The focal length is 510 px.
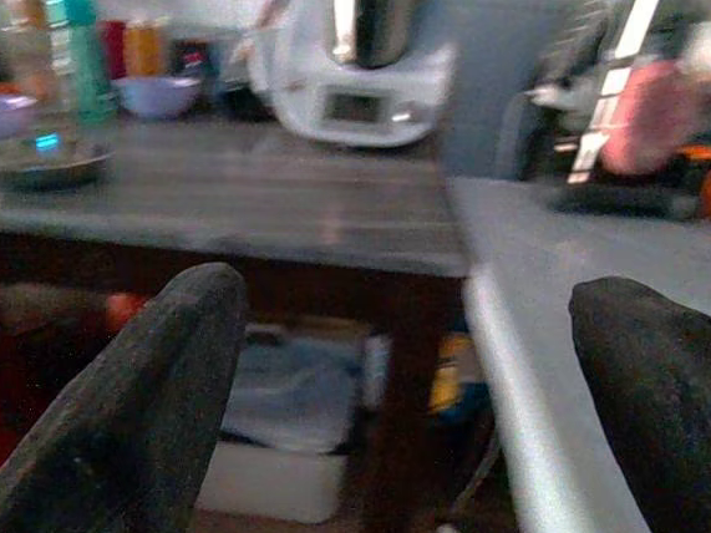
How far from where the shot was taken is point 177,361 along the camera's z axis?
6.8 centimetres

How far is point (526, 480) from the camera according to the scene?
245 millimetres

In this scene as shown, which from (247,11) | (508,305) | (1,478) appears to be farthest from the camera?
(247,11)

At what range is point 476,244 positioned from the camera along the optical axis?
1.693 ft

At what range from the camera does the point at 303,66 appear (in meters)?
0.837

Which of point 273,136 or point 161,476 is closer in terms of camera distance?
point 161,476

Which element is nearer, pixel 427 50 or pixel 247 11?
pixel 427 50

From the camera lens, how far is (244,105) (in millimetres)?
983

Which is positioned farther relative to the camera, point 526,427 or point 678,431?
point 526,427

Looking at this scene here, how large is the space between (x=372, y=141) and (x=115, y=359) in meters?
0.757

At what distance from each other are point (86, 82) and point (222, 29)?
0.328 metres

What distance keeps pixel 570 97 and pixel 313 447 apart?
71.3cm

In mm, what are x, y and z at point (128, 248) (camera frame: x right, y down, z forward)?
(-217, -17, 485)

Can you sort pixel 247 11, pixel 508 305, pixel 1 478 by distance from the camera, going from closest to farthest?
pixel 1 478
pixel 508 305
pixel 247 11

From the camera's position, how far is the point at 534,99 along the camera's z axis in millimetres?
814

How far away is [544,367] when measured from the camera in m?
0.327

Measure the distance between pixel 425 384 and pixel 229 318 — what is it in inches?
19.53

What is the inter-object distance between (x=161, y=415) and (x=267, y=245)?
1.366ft

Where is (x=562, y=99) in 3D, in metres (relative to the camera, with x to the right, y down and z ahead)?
(0.323, -0.262, 0.790)

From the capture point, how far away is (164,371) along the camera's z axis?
6.5 cm

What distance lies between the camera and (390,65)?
0.829m

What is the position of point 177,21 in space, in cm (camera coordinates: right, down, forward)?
(-36.4, -50.0, 103.0)

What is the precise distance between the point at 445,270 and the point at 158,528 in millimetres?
417
